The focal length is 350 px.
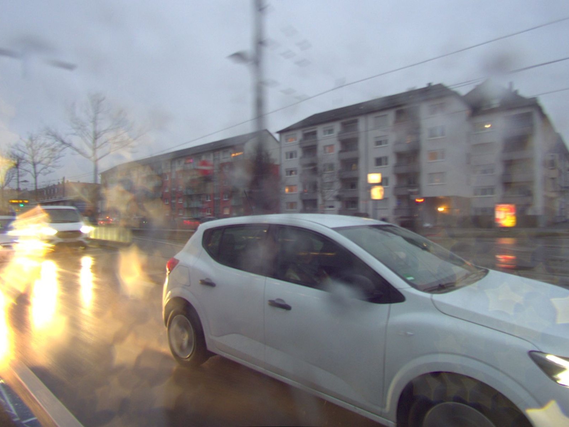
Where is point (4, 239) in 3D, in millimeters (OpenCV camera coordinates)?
(-9128, 833, 11518)

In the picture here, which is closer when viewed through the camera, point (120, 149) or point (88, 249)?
point (88, 249)

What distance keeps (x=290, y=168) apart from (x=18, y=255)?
4673 cm

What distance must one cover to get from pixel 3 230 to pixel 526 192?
162 ft

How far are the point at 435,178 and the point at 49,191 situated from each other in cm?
6314

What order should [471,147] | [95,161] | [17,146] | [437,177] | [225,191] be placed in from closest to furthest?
[225,191] → [95,161] → [17,146] → [437,177] → [471,147]

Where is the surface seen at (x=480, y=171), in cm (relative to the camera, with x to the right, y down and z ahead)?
(2487, -514, 4519)

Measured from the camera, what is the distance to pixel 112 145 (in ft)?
68.5

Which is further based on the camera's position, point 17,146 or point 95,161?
point 17,146

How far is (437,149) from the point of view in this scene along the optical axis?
41.6 m

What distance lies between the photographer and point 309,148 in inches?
2127

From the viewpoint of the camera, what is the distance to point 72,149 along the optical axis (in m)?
20.2

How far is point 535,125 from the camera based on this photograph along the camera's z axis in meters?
41.2

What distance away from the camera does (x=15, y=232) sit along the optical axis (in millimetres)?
11675

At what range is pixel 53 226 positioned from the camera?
15.3 meters

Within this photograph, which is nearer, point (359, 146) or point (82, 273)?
point (82, 273)

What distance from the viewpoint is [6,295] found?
11268 mm

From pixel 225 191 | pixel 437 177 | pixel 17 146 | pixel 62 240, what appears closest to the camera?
pixel 225 191

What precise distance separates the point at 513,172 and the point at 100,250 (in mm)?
46118

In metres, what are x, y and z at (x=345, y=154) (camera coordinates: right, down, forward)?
(8.53, -7.92, 49.17)

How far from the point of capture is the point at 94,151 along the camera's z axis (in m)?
20.9

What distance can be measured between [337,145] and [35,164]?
35868mm

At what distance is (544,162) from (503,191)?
32.6ft
